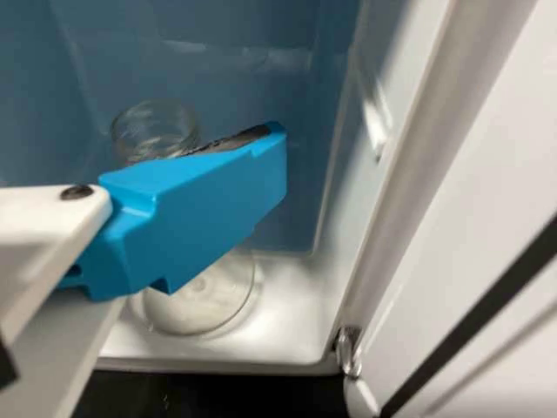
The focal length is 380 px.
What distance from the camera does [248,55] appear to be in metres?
0.316

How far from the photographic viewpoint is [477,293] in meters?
0.109

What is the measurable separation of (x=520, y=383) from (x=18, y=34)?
1.077 ft

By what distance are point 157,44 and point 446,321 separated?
292mm

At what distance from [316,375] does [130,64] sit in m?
0.282

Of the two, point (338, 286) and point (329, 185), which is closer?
point (338, 286)

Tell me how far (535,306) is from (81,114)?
1.127 feet

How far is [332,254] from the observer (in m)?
0.214

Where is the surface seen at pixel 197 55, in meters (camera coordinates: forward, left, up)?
(0.315, 0.064, 0.127)

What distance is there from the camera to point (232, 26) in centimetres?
30.0

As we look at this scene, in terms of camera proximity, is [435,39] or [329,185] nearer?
[435,39]

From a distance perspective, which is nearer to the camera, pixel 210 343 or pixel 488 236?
pixel 488 236

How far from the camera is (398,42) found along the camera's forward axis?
11.6 centimetres

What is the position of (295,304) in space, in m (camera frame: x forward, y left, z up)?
(0.259, -0.014, -0.065)

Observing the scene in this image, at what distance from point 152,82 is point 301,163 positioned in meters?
0.147

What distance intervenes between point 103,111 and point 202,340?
22.7 centimetres

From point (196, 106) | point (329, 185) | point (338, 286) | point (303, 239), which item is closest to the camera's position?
point (338, 286)

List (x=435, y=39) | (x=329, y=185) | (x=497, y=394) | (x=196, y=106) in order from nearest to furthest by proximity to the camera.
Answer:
1. (x=435, y=39)
2. (x=497, y=394)
3. (x=329, y=185)
4. (x=196, y=106)

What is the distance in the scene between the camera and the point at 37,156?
0.273m

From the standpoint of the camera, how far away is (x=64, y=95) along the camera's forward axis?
306 mm

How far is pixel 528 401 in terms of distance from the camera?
0.107m

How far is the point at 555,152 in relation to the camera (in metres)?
0.079

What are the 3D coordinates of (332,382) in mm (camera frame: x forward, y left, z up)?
(254, -38, -115)
